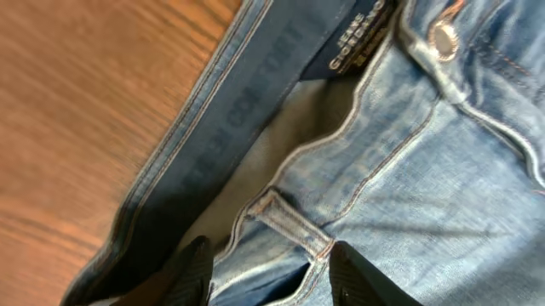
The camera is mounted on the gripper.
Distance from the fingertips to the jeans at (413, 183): 9.8 centimeters.
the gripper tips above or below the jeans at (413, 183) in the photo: Below.
